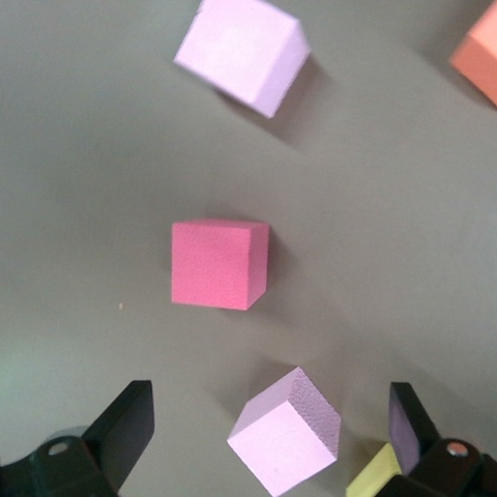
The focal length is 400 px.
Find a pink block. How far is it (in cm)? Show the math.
Pixel: (285, 431)
Edges: (247, 466), (327, 402)
Apparent size = sqrt((327 - 247)^2 + (466 - 402)^2) = 102 px
True size ≈ 8.3 cm
Depth = focal length * true size / apparent size = 400 * 8.3 / 102 = 32.5 cm
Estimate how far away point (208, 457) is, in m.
0.384
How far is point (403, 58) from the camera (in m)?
0.304
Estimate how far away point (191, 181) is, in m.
0.345
